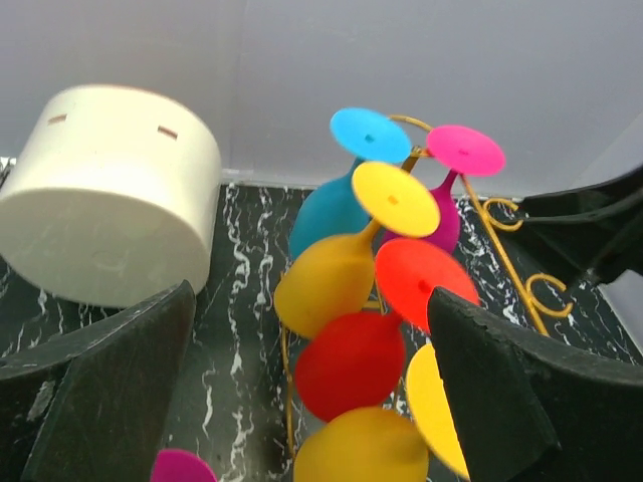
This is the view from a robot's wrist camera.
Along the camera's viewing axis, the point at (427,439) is 184 millimetres out.
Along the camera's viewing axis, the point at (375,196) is 289 millimetres out.
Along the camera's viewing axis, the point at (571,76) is 702 millimetres out.
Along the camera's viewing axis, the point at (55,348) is 86 millimetres out.
